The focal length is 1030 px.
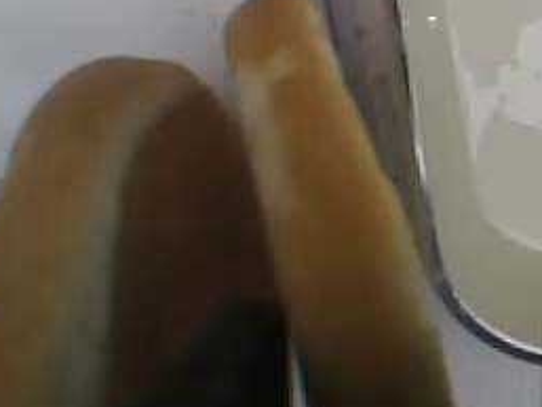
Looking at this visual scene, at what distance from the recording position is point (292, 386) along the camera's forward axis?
127 millimetres

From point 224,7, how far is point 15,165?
0.072 m

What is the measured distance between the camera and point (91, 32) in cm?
19.2

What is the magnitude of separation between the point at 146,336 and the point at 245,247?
1.47 inches

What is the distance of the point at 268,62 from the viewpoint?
12.4 cm

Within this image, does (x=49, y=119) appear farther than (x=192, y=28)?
No

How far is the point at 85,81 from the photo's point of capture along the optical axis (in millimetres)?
138

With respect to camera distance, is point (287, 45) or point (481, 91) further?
point (481, 91)

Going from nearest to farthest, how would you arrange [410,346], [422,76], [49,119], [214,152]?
[410,346]
[49,119]
[214,152]
[422,76]

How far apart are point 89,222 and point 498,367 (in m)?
0.124

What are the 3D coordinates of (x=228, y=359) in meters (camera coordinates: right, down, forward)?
(-0.004, 0.015, 0.102)

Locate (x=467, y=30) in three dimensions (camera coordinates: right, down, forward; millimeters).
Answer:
(35, -31, 184)

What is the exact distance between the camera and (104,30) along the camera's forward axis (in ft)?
0.630

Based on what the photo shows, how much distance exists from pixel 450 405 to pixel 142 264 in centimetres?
4.0

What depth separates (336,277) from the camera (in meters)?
0.107

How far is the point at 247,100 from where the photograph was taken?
124 mm

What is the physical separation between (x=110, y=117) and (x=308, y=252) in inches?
1.36

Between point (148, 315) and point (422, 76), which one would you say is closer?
point (148, 315)

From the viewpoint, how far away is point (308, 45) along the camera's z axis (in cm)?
12.4

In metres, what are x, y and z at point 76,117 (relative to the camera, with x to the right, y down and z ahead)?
(-0.023, -0.011, 0.129)

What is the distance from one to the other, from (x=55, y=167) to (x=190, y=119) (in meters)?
0.028

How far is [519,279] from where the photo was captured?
0.196m

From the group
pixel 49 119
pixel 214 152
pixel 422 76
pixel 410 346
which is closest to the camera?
pixel 410 346
